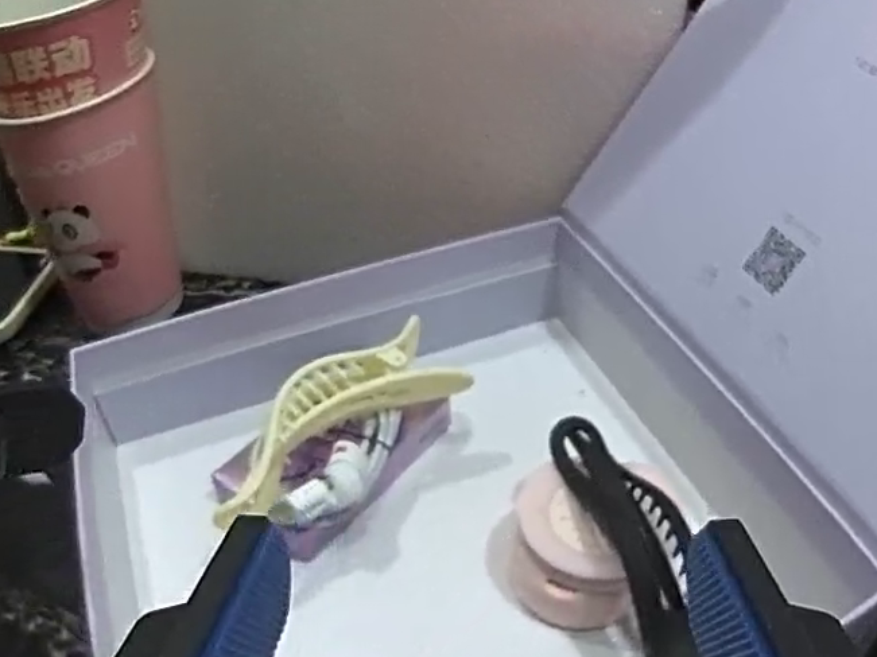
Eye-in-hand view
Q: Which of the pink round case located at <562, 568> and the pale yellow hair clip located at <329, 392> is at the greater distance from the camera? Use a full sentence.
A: Between the pink round case located at <562, 568> and the pale yellow hair clip located at <329, 392>, the object deeper in the scene is the pale yellow hair clip.
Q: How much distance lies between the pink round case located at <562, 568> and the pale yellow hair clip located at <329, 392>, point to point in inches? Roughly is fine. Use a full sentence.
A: The straight-line distance between the pink round case located at <562, 568> and the pale yellow hair clip located at <329, 392> is 4 inches.
